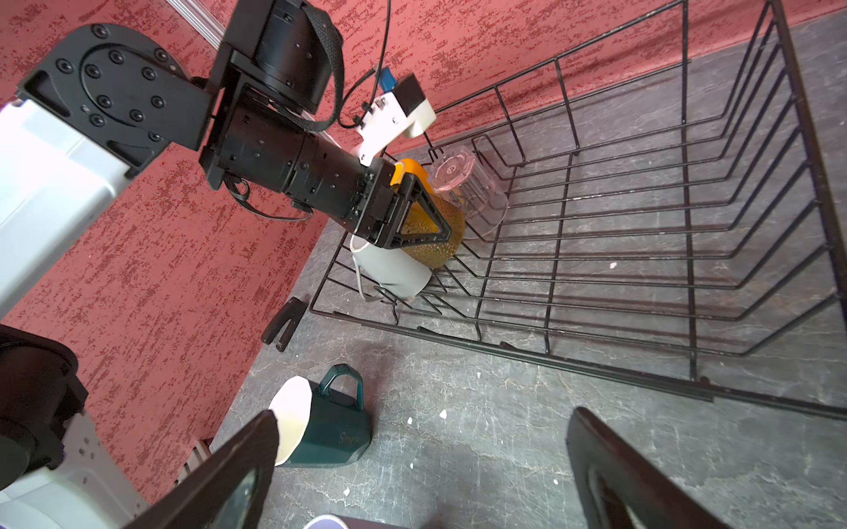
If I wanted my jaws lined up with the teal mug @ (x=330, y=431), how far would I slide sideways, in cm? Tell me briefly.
Approximately 9.9 centimetres to the left.
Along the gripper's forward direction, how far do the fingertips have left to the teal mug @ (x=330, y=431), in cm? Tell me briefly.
Still 15.1 centimetres.
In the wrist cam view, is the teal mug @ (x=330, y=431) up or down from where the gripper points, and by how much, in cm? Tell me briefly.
Should be 21.8 centimetres down.
